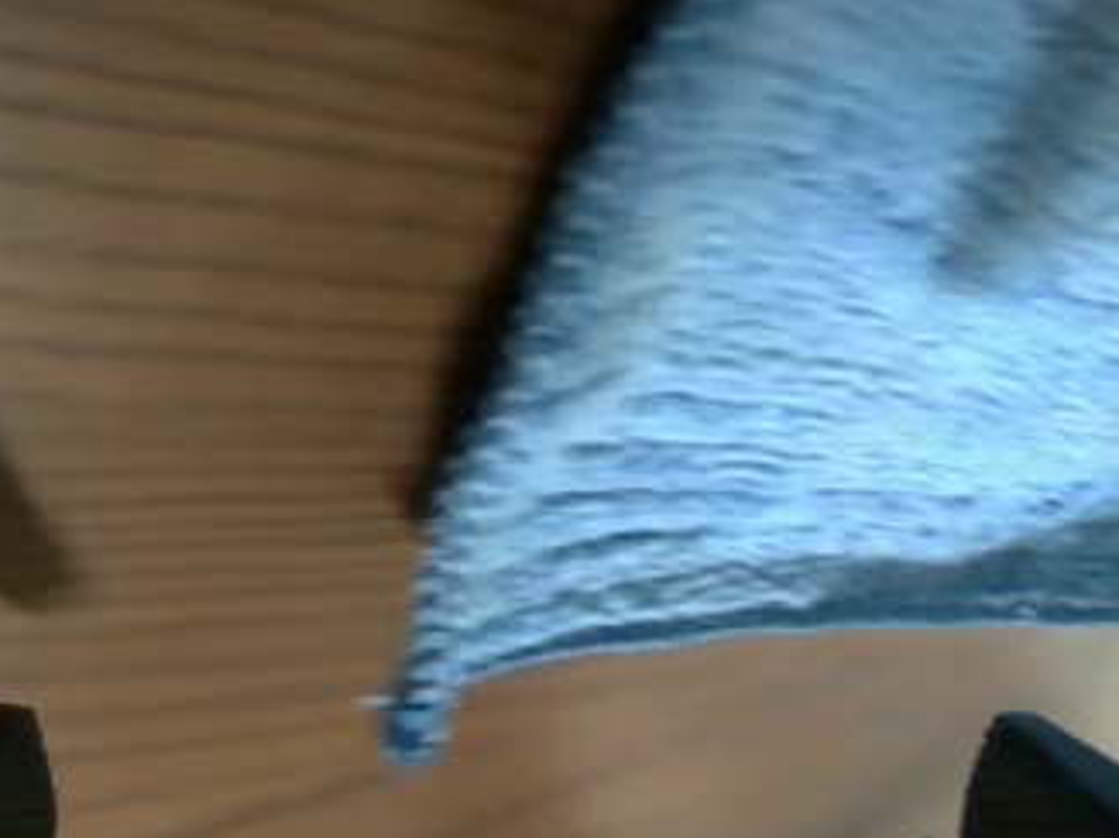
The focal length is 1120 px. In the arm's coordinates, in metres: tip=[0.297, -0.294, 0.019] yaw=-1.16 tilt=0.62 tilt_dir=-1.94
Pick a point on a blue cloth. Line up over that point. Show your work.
Blue cloth: at (1072, 200)
Going straight down, the gripper lands at: (360, 511)
Offset right in the image: about 0.081 m
Offset up in the image: about 0.015 m
Image right, in the arm's axes = (cos(yaw), sin(yaw)) = (cos(-1.16), sin(-1.16)) = (0.399, -0.917)
Image up, in the arm's axes = (-sin(yaw), cos(yaw)) = (0.917, 0.399)
Move = offset right * image right + offset up * image up = 0.081 * (0.399, -0.917) + 0.015 * (0.917, 0.399) = (0.046, -0.068) m
New position = tip + move = (0.297, -0.294) + (0.046, -0.068) = (0.343, -0.362) m
Length of the move = sqrt(0.046^2 + (-0.068)^2) = 0.082 m
Lined up already (within 0.02 m)? 0.082 >= 0.02, so no
